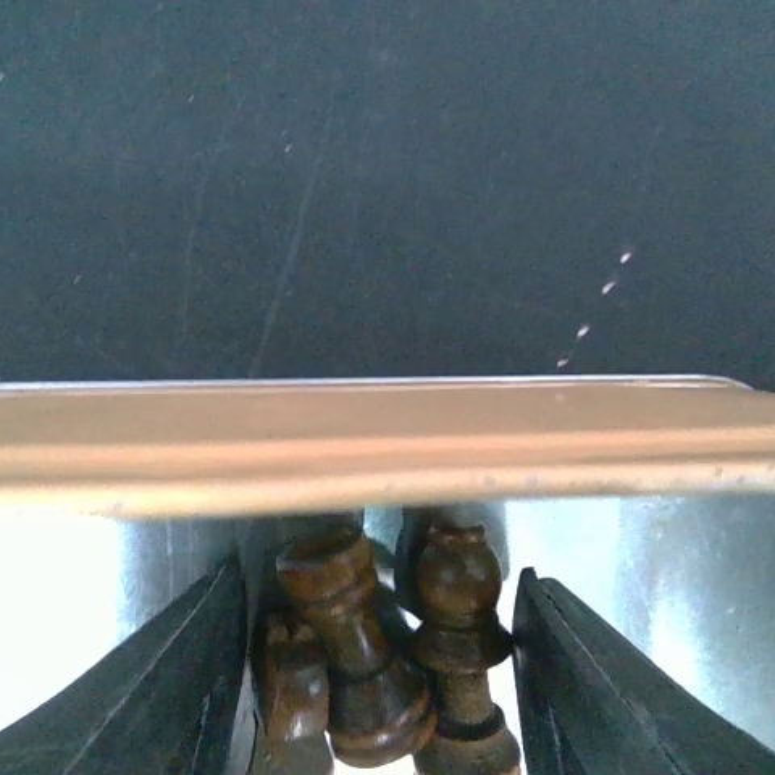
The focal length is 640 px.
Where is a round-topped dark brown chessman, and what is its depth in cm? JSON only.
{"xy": [462, 638], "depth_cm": 9.1}
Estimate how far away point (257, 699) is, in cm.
9.0
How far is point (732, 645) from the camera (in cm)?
11.4
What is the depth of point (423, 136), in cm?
9.8
